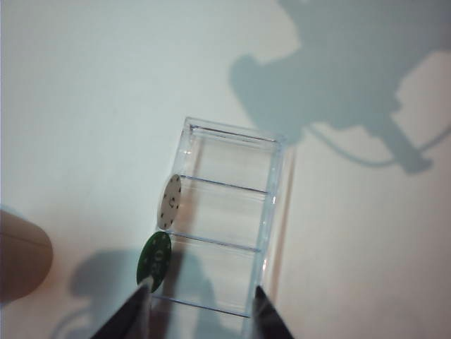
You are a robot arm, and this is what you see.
- the green chip separation from fingertips: 4.5 inches
